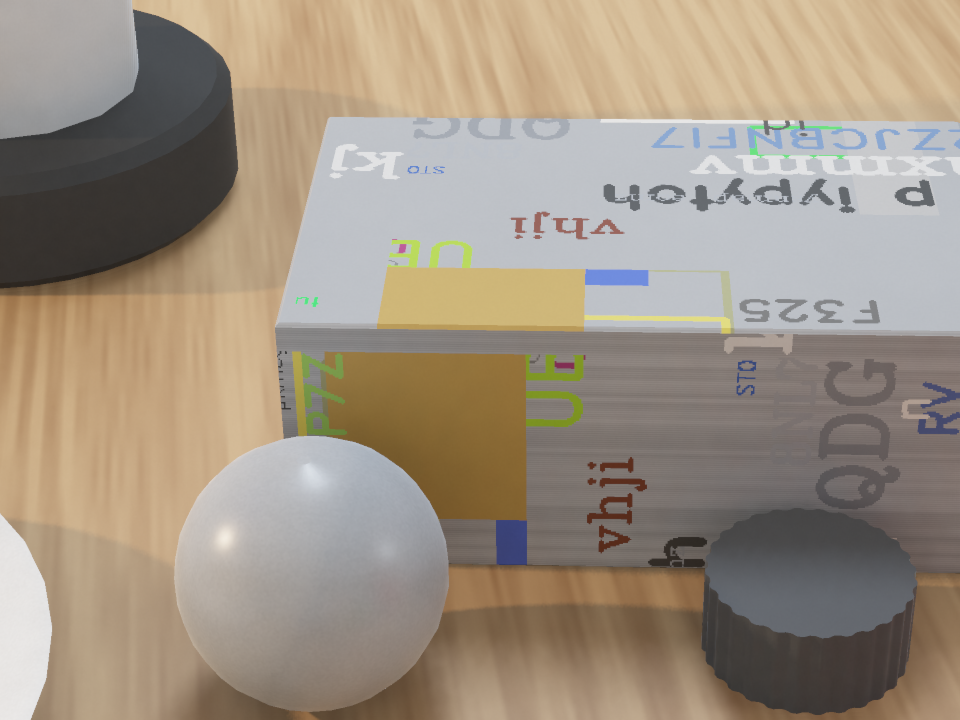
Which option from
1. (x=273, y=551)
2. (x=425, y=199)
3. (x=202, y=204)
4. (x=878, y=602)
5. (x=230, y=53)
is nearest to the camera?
(x=273, y=551)

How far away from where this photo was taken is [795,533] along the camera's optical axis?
46.6 centimetres

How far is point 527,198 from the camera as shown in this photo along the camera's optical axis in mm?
506

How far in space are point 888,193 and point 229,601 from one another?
0.621 feet

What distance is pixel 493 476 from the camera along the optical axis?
478 mm

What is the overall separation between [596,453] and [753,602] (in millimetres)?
51

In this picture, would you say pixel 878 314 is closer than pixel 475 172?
Yes

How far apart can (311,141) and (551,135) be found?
0.161 meters

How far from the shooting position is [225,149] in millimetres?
634

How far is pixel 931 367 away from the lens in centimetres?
45.6

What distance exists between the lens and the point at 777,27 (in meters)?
0.746

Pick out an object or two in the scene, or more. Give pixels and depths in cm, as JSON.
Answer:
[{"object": "cap", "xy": [808, 610], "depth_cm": 44.4}]

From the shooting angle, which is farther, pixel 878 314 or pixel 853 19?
pixel 853 19

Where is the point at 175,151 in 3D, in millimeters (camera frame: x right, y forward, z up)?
(-86, 606, 59)

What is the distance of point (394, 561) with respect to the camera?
42.3 centimetres

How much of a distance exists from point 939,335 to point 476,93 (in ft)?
0.931

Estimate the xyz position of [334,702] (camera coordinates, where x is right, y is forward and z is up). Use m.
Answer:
(-0.029, 0.432, -0.069)

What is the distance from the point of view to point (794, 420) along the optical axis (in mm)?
465
